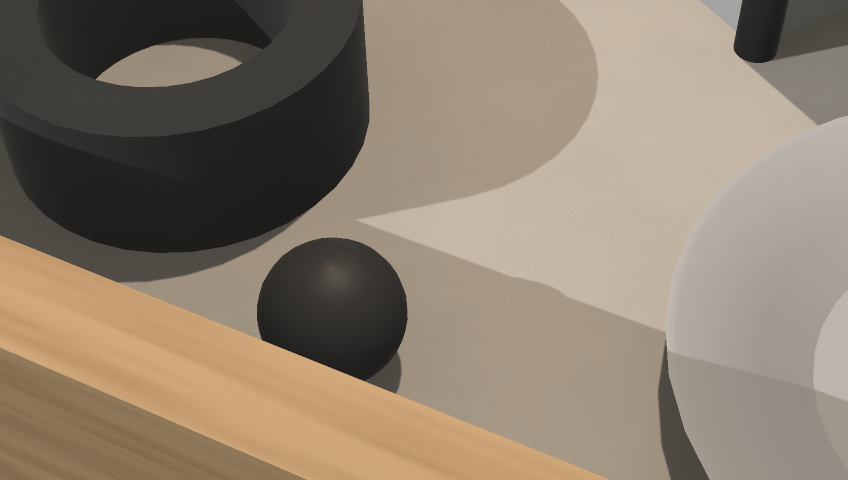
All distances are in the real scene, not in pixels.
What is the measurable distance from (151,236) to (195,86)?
48 mm

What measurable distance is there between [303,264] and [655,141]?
13.6 cm

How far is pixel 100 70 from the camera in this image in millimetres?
461

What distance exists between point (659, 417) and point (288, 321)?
0.102m

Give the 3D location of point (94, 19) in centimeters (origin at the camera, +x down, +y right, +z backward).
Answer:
(-7.1, -10.5, -44.7)

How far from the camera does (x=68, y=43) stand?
0.439 m

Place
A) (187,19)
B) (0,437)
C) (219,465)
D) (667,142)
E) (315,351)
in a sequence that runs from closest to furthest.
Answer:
(219,465) < (0,437) < (315,351) < (667,142) < (187,19)

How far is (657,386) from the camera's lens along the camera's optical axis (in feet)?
1.235

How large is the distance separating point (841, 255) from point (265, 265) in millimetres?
165

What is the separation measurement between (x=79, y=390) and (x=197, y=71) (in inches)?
9.72

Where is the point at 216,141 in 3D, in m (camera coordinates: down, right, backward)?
(-0.027, -0.056, -0.380)

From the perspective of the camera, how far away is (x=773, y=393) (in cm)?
36.3

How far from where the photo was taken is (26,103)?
38.4cm

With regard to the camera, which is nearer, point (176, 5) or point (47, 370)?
point (47, 370)

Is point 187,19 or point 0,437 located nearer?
point 0,437

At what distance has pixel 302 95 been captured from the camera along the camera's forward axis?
388mm

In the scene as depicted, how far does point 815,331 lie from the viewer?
0.382 meters

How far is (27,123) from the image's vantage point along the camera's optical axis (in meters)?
0.386

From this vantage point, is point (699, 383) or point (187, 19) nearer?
point (699, 383)

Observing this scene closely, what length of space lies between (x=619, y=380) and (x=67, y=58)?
0.658 ft

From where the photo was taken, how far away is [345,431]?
220 millimetres

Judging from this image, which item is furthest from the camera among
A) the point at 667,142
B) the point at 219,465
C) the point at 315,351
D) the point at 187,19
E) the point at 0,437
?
the point at 187,19

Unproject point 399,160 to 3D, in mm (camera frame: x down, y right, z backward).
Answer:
(-25, -8, -434)
